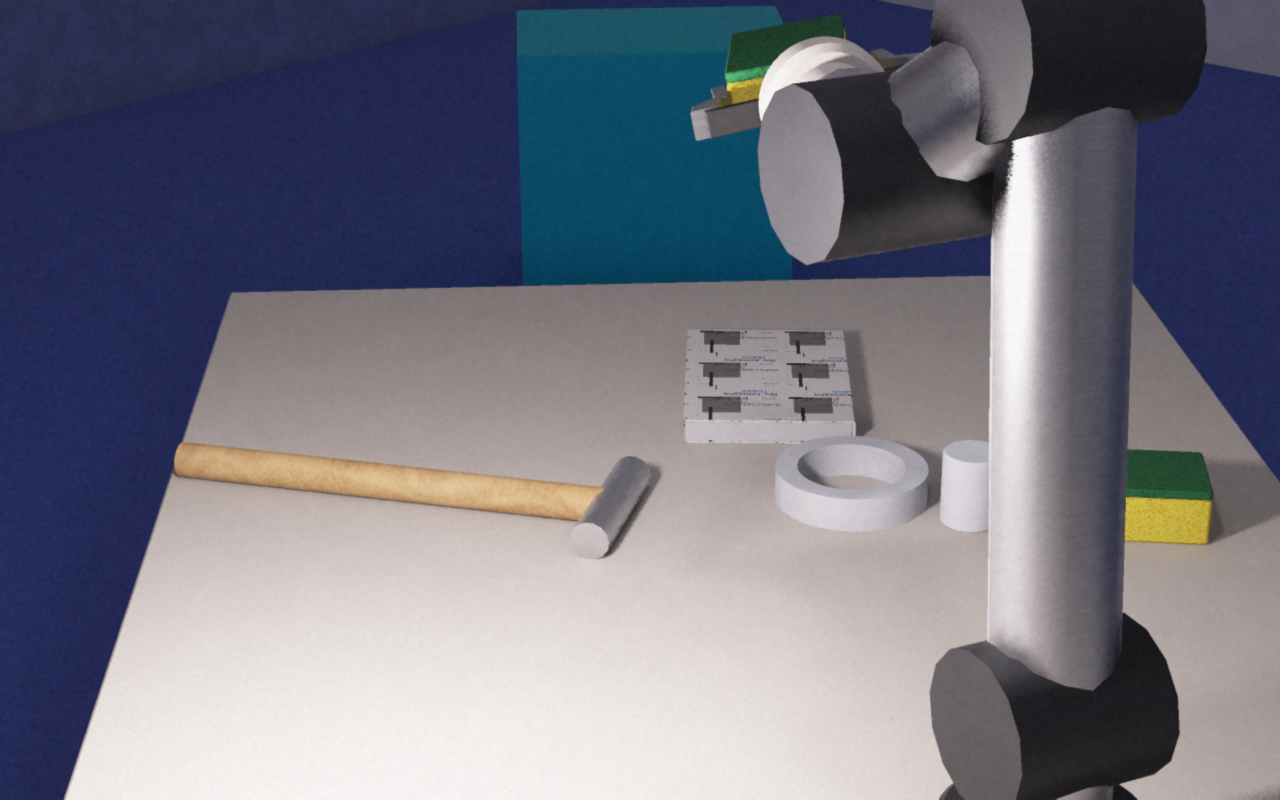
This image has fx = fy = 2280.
- the spot at pixel [161, 752] to the hammer at [435, 487] dist: 1.1 feet
- estimated depth of the spot at pixel [1163, 86]: 3.3 feet
- viewer distance to the spot at pixel [1121, 676]: 3.6 feet
- estimated depth of the book at [766, 386]: 5.7 feet
- the hammer at [435, 487] camera depth: 5.1 feet
- deeper object, the spot at pixel [776, 383] vs the spot at pixel [161, 752]: the spot at pixel [776, 383]
